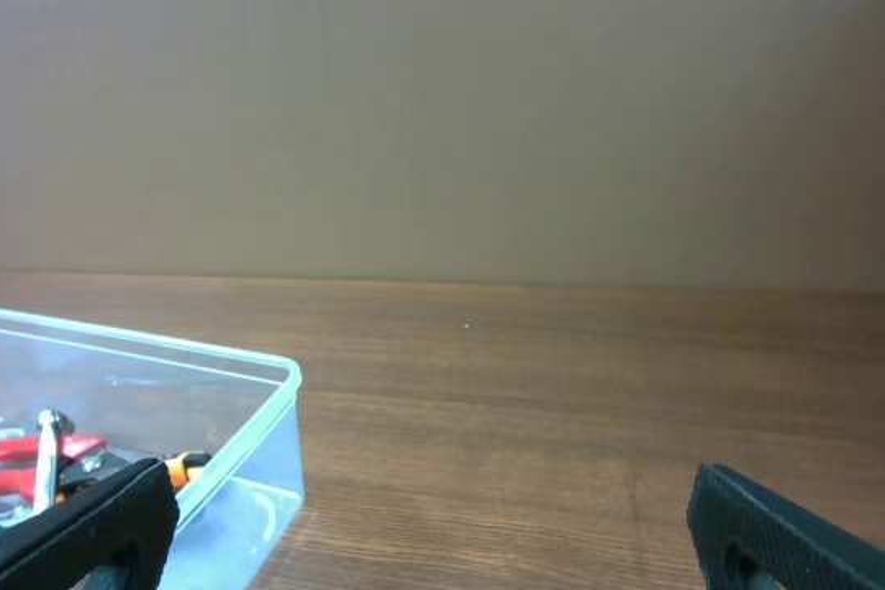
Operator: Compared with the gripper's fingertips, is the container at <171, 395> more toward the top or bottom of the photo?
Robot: top
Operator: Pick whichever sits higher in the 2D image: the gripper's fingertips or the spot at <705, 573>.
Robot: the gripper's fingertips
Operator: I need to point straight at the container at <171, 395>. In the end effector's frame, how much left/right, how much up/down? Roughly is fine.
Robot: 0.19 m to the left / 0.15 m down
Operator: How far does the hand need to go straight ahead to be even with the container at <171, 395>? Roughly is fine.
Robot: 0.24 m
